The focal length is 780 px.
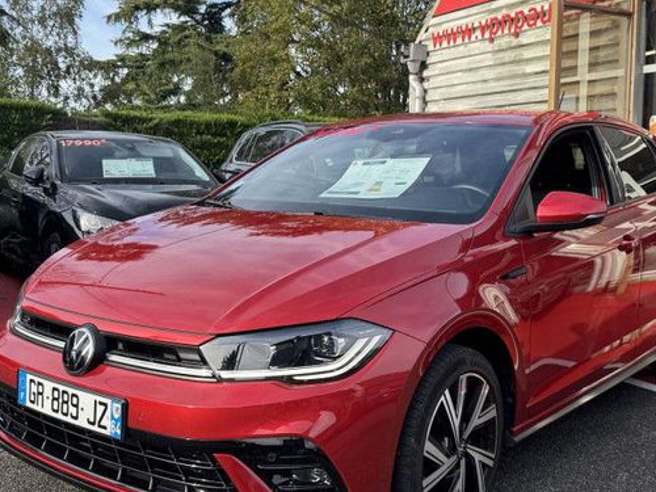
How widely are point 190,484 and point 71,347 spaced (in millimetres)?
589

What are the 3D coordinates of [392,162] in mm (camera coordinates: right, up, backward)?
(294, 381, -3503)

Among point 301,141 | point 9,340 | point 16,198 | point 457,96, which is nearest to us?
point 9,340

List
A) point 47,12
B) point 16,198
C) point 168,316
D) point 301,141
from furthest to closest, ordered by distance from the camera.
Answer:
point 47,12, point 16,198, point 301,141, point 168,316

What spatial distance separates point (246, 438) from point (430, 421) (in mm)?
617

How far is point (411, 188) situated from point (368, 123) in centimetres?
85

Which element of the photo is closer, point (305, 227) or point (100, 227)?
point (305, 227)

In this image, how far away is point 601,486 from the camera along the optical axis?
3164 millimetres

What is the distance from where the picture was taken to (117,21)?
31.7 meters

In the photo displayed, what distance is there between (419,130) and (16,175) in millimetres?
5725

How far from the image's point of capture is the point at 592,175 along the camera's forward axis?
3758mm

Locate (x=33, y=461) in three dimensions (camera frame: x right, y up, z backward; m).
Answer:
(-0.98, -0.72, -2.60)

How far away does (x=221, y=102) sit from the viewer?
97.6 ft

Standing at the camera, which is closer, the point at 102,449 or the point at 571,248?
the point at 102,449

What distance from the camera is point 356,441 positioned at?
7.30 ft

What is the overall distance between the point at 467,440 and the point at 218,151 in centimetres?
1320

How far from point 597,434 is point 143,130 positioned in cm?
1181

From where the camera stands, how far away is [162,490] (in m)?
2.32

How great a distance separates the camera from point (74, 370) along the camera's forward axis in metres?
2.43

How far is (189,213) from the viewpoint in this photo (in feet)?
11.6

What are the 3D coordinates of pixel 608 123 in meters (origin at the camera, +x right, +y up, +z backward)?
(1.48, 0.64, -4.06)

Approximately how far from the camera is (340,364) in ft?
7.35

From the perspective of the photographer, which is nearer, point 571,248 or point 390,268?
point 390,268
